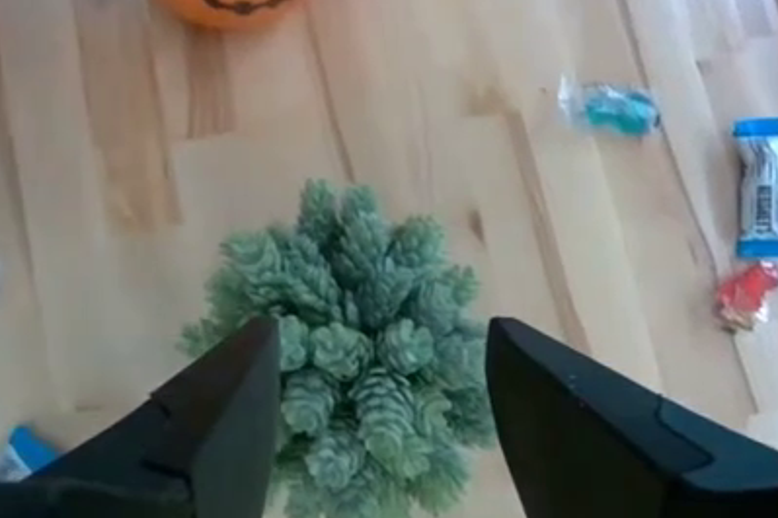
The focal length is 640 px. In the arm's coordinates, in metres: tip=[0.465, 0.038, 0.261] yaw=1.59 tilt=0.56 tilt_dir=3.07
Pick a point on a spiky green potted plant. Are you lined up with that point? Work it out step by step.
Spiky green potted plant: at (353, 394)
Where the gripper would land: (350, 365)
Offset right in the picture ≈ 0.002 m
Offset up in the picture ≈ -0.010 m
Picture right, in the arm's axes = (cos(yaw), sin(yaw)) = (cos(1.59), sin(1.59)) = (-0.019, 1.000)
Picture up, in the arm's axes = (-sin(yaw), cos(yaw)) = (-1.000, -0.019)
Move = offset right × picture right + offset up × picture up = 0.002 × (-0.019, 1.000) + (-0.010) × (-1.000, -0.019) = (0.010, 0.002) m
New position = tip + move = (0.465, 0.038) + (0.010, 0.002) = (0.475, 0.040) m
Length of the move = √(0.010² + 0.002²) = 0.010 m
Lined up (within 0.02 m)? 0.010 < 0.02, so yes
